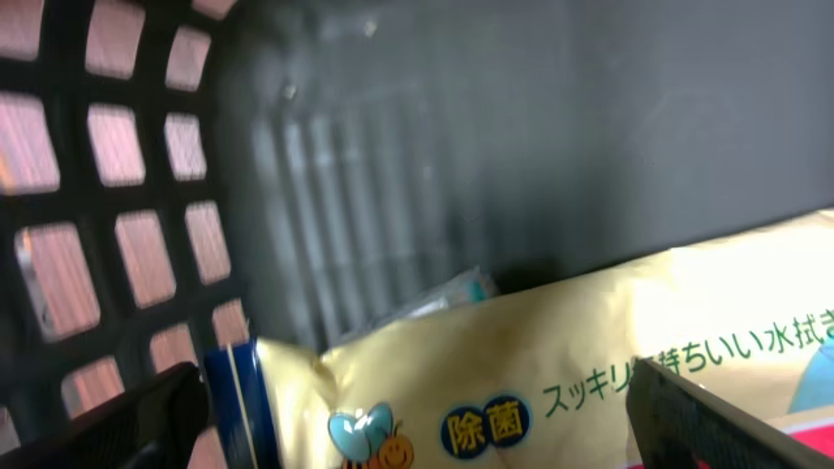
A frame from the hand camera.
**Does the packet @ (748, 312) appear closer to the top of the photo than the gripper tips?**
Yes.

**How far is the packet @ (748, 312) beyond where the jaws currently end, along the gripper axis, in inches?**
~1.1 in.

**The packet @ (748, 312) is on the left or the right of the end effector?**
Right.

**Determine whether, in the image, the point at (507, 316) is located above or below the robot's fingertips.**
Above.

